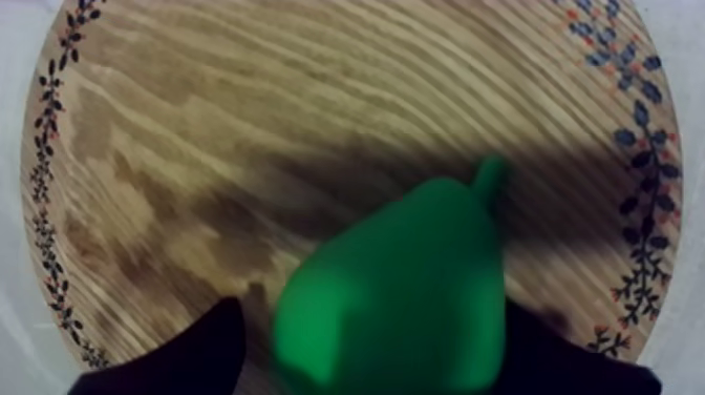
<question>Depth difference? point (218, 178) vs. point (586, 194). In centimeters, please. No need to be exact.</question>
<answer>4 centimetres.</answer>
<question>As seen in the photo, which lies farther from the camera: point (409, 106) or point (255, 347)?</question>
<answer>Point (255, 347).</answer>
<question>The round wooden board at pixel (262, 126) to point (586, 194), how far in centimeters? No need to be exact.</question>
<answer>13 centimetres.</answer>
